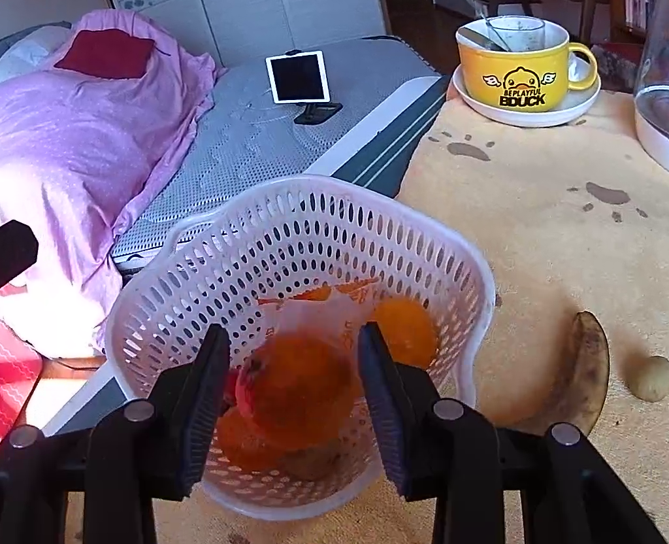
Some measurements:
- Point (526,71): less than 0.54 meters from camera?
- yep
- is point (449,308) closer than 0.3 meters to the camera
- yep
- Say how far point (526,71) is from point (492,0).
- 2.758 meters
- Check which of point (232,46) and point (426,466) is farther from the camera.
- point (232,46)
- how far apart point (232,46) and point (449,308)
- 3.649 meters
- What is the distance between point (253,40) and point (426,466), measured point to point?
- 3.725 meters
